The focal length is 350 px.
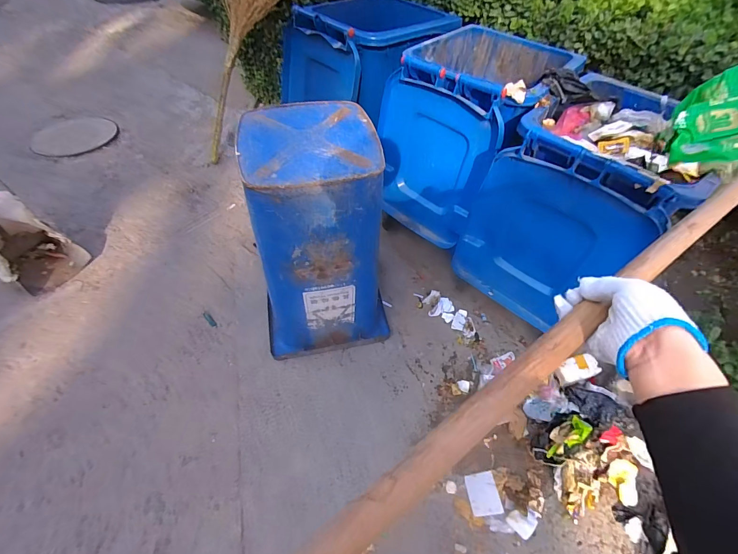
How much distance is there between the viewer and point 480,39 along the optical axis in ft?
5.449

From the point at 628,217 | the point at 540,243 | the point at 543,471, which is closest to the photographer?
the point at 628,217

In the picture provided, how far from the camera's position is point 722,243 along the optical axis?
6.750 ft

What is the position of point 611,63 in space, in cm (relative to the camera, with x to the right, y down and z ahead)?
(115.1, -101.5, 162.5)

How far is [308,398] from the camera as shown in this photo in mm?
1556

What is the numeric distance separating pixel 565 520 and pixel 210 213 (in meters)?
2.486

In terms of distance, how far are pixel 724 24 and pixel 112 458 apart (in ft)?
10.090

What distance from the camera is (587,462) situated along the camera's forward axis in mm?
1404

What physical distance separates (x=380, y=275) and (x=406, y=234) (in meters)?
0.319

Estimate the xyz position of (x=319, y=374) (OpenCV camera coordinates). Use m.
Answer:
(-0.230, 0.454, 1.625)

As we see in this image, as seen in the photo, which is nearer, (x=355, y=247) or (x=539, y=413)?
(x=355, y=247)

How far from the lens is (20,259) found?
1919mm

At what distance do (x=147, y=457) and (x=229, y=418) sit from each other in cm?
31.0

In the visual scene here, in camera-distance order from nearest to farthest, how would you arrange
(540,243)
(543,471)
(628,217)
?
(628,217) < (540,243) < (543,471)

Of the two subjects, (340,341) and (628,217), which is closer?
(628,217)

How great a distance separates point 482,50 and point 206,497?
230.2cm

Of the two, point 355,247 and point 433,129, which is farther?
point 433,129

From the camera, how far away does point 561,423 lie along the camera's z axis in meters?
1.427

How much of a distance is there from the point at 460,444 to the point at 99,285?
231.2 cm

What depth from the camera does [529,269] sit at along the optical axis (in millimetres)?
1349

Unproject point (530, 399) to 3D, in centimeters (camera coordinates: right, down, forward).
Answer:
(72.3, 54.7, 155.4)

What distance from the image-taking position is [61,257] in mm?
2116

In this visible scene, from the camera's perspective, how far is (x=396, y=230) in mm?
2107
